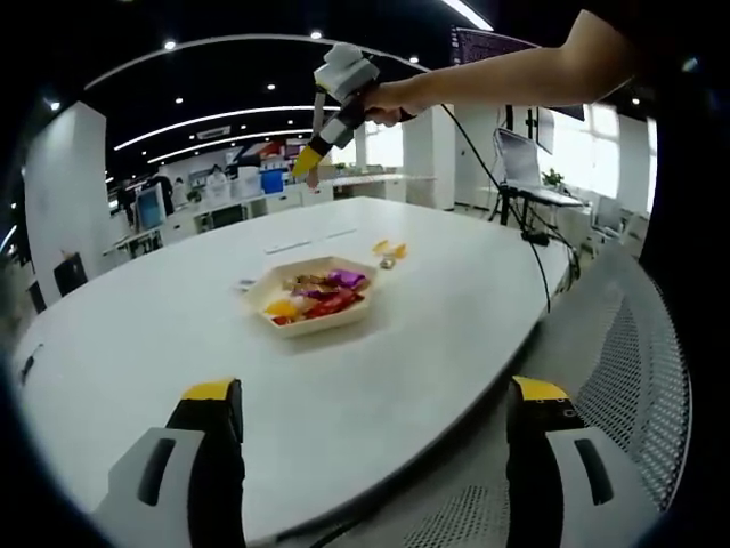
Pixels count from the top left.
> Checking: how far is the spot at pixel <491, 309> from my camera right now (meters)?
About 0.335 meters
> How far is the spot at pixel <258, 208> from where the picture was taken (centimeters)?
About 246.9 centimeters
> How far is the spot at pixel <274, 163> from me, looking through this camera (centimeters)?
About 523.6 centimeters
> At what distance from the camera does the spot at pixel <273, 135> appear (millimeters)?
About 5228 millimeters
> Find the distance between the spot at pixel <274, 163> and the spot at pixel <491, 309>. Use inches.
About 248.4 inches
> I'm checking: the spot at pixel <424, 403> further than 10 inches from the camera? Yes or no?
No
